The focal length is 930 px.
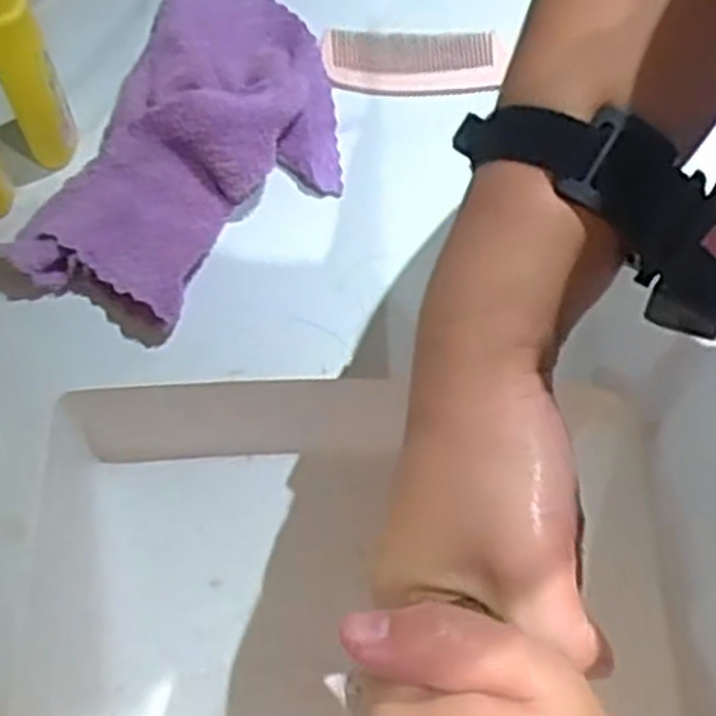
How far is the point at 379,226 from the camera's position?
21.96 inches

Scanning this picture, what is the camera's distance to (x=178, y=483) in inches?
22.25

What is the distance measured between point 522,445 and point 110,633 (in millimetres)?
345

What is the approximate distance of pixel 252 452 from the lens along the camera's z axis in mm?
566

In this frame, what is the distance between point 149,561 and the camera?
56.5 cm

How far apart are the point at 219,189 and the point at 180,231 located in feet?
0.12

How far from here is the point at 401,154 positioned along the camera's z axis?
0.58 meters

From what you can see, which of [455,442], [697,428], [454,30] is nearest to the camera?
[455,442]

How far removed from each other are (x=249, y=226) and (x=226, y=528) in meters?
0.18

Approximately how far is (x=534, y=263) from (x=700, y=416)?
22.6 cm

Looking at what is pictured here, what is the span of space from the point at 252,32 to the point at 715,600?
0.44 m

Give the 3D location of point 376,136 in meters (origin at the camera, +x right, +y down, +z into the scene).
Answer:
(0.011, -0.140, 0.588)

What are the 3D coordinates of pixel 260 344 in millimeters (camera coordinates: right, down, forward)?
(-55, -8, 523)

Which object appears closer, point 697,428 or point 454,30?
point 697,428

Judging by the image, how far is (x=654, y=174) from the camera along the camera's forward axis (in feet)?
1.11

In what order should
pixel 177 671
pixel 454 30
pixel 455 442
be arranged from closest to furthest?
pixel 455 442 → pixel 177 671 → pixel 454 30

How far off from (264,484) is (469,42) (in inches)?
12.54

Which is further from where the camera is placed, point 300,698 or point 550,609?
point 300,698

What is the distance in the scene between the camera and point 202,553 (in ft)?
1.86

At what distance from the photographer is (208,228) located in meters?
0.54

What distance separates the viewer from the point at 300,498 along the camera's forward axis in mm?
571

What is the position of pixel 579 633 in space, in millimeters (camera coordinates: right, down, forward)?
(73, 91, 305)

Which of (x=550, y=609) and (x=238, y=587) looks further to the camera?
(x=238, y=587)
